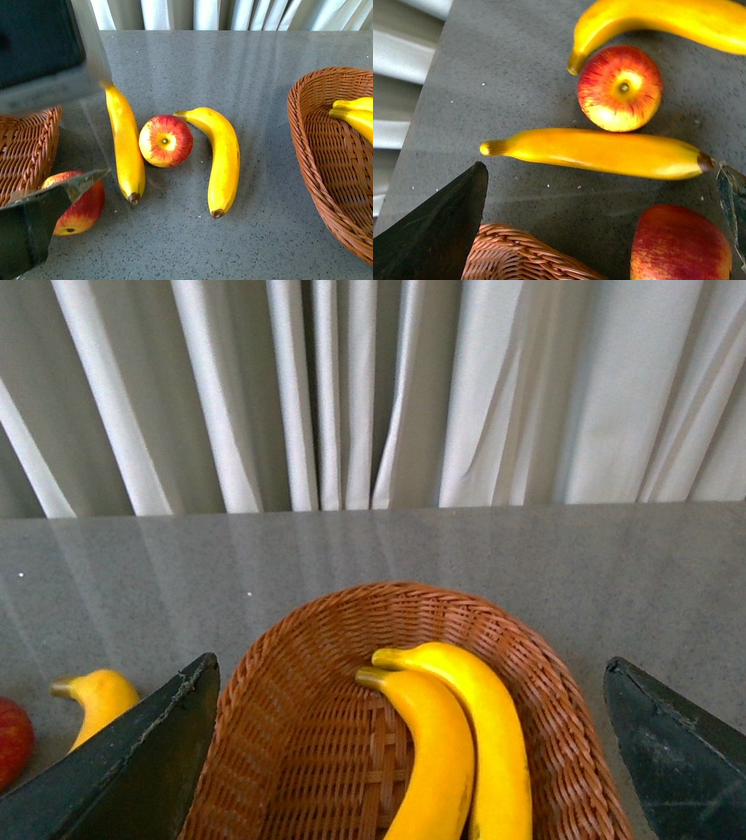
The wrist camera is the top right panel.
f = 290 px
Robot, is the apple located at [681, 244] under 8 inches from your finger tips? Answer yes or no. yes
